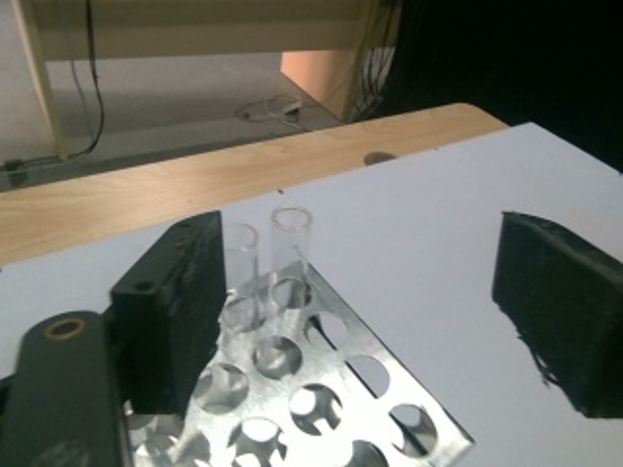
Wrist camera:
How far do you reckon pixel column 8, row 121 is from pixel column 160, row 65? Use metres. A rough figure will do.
A straight line from pixel column 8, row 121 to pixel column 160, row 65 would be 0.8 m long.

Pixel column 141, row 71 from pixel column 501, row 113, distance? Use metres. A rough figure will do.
The real-world distance between pixel column 141, row 71 and pixel column 501, row 113 is approximately 1.6 m.

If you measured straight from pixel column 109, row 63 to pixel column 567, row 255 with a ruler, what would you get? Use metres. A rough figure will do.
A string stretched from pixel column 109, row 63 to pixel column 567, row 255 would measure 2.4 m.

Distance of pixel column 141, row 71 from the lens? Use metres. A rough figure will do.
The scene depth at pixel column 141, row 71 is 2.0 m.

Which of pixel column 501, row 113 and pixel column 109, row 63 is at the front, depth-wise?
Of pixel column 501, row 113 and pixel column 109, row 63, the shallower in depth is pixel column 501, row 113.

